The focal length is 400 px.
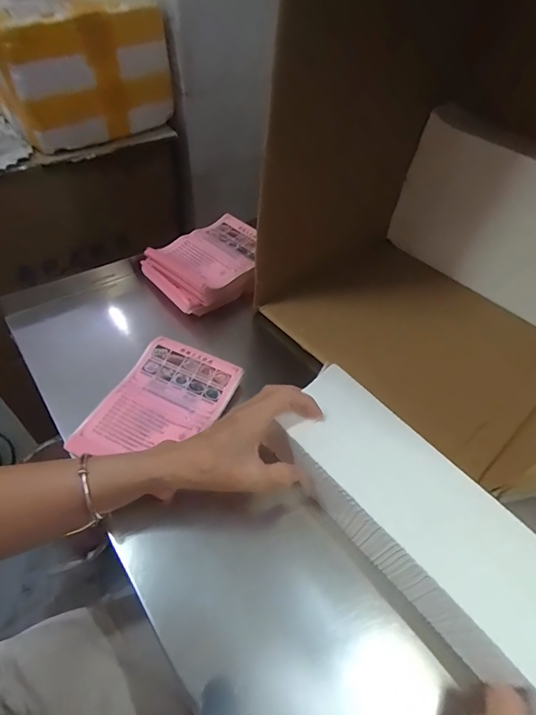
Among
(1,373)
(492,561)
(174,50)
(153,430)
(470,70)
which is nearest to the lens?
(492,561)

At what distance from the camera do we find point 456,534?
34.2 cm

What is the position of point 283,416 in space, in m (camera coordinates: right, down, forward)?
(0.015, 0.056, 0.386)

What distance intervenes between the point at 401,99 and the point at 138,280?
0.429 meters

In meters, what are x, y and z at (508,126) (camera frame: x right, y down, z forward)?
(0.356, -0.342, 0.595)

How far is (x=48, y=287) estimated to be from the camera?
0.547 meters

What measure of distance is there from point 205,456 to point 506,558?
261 mm

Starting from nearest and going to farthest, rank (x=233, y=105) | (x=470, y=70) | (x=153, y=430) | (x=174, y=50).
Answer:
1. (x=153, y=430)
2. (x=470, y=70)
3. (x=174, y=50)
4. (x=233, y=105)

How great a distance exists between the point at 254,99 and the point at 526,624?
89.9 centimetres

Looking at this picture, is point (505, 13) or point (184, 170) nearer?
point (505, 13)

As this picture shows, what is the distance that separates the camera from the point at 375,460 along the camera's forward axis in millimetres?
385

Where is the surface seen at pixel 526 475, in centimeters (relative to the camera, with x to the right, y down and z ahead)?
(24.1, 11.0, 37.4)

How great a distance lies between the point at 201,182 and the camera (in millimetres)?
824

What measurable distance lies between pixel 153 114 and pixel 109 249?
266 millimetres

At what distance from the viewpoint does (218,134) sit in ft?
2.565

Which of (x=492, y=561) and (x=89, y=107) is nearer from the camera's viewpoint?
(x=492, y=561)

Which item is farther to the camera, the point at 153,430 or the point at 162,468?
the point at 153,430

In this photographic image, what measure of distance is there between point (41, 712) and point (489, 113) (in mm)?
890

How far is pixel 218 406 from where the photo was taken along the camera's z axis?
459 millimetres

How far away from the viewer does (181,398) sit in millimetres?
463

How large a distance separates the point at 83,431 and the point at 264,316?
10.70 inches

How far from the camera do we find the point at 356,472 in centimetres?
37.3

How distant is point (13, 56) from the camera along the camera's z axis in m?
0.547
